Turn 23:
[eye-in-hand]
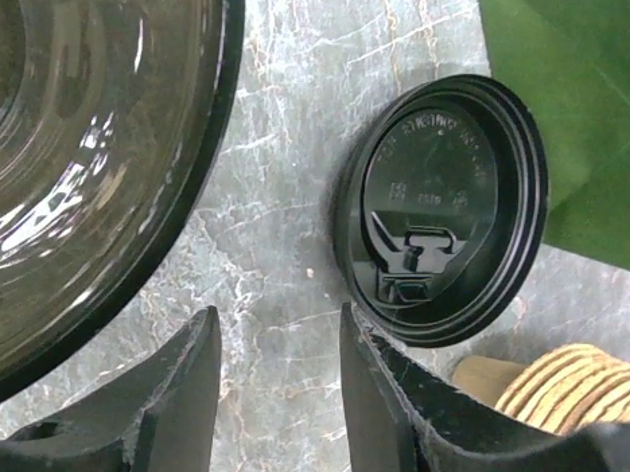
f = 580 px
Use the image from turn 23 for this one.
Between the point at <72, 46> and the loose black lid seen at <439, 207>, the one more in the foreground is the point at <72, 46>.
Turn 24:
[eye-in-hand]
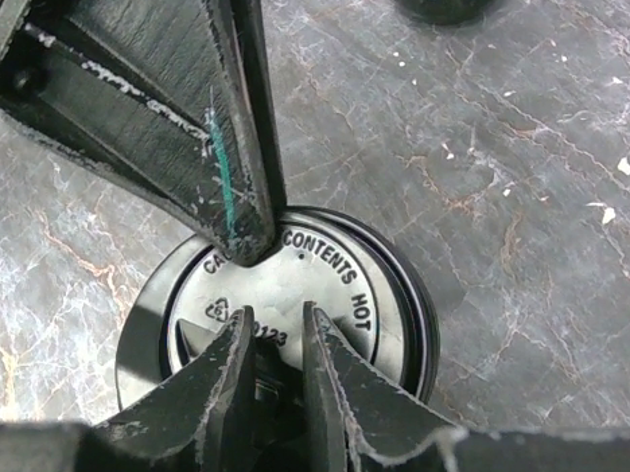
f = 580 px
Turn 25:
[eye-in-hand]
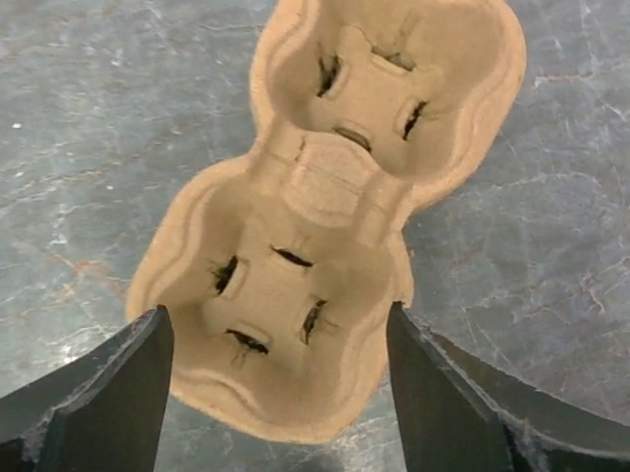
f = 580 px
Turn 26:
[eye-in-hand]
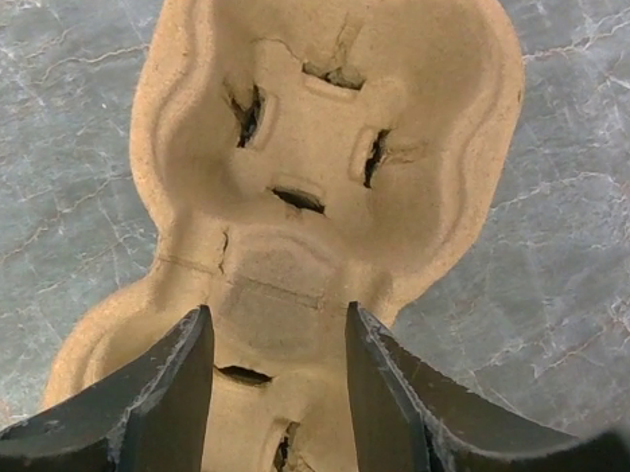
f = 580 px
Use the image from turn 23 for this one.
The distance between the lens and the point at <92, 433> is 6.9cm.
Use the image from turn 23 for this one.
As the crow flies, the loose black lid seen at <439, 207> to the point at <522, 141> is 3.9cm.
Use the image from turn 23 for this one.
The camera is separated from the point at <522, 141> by 21.4cm.
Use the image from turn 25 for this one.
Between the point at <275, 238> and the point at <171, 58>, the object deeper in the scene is the point at <171, 58>.
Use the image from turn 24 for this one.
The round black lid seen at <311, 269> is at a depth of 15.8cm.
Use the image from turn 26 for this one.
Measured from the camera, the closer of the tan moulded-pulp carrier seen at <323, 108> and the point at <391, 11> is the point at <391, 11>.
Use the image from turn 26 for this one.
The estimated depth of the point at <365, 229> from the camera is 19.8cm.
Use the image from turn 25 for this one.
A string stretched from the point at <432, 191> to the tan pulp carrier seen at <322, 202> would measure 4.5cm.
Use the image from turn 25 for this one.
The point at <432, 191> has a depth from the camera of 24.1cm.
